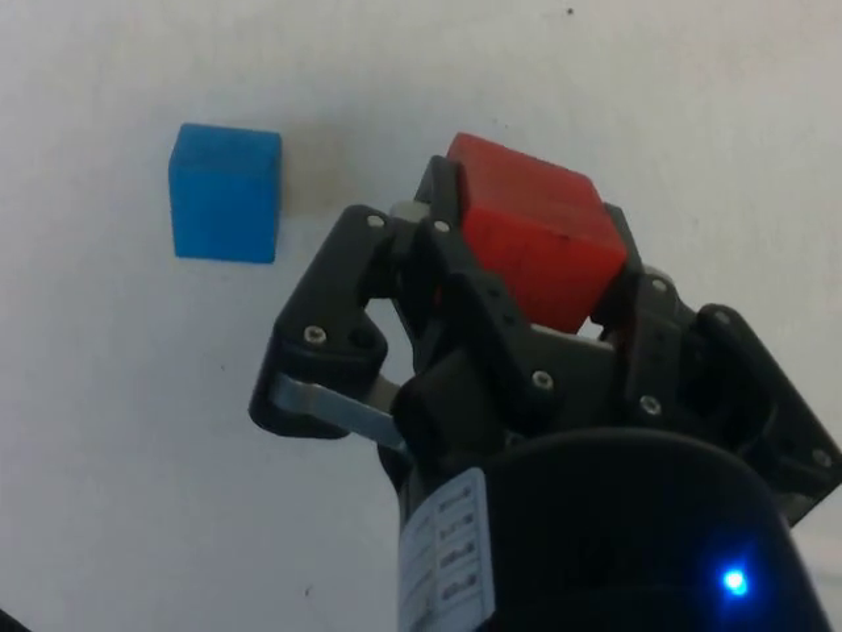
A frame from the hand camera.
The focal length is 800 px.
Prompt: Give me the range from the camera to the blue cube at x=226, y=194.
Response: 37.9 centimetres from the camera.

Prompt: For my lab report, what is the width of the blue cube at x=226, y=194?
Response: About 5.2 centimetres, judging by the image.

